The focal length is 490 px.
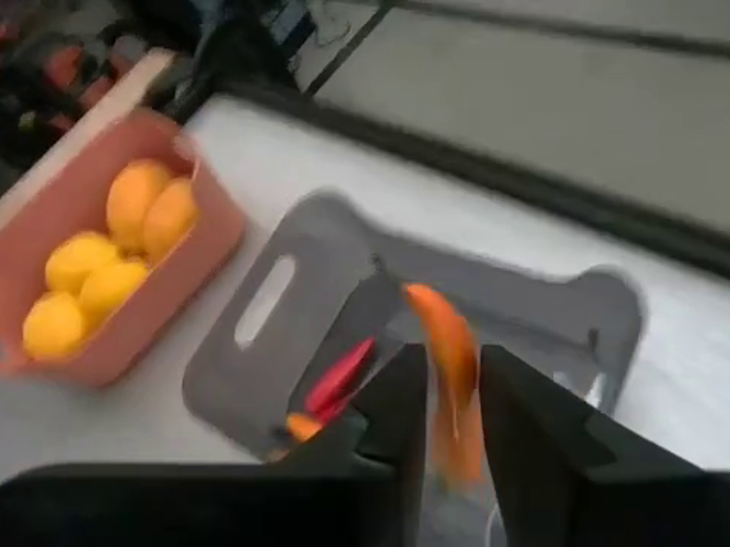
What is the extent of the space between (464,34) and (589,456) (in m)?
1.722

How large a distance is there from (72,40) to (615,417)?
2149 mm

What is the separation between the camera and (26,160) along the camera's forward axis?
1.834 metres

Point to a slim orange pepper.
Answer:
(438,327)

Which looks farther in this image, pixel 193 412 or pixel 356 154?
pixel 356 154

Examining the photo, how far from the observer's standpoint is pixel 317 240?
0.305 meters

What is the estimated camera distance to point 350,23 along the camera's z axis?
5.864 ft

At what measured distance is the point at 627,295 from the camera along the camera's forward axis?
0.640ft

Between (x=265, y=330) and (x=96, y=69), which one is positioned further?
(x=96, y=69)

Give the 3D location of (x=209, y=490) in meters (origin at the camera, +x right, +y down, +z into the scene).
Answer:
(-0.011, 0.015, 0.036)

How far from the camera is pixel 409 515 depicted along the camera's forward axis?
0.225 ft

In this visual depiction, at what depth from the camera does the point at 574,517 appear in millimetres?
58

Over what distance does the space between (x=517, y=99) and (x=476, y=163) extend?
1.113 metres

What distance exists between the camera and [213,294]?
403mm

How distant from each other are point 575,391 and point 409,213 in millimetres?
173

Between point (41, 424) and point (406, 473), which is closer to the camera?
point (406, 473)

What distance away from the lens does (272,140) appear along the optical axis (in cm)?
47.3

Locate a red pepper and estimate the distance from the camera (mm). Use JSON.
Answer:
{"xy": [335, 382], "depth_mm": 302}

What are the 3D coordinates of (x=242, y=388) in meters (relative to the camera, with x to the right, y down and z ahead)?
(-0.070, 0.067, 0.294)
